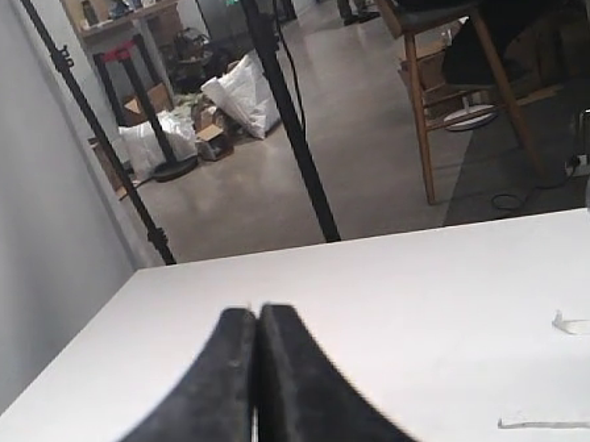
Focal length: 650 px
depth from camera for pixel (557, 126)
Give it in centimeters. Around 279.0 cm.
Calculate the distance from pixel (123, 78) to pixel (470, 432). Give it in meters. Looks like 3.478 m.
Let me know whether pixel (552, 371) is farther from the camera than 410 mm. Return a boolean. True
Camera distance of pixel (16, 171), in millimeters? About 1061 mm from the camera.
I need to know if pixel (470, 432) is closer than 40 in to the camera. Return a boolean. True
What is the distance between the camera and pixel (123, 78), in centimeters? Looks like 366.8 cm.
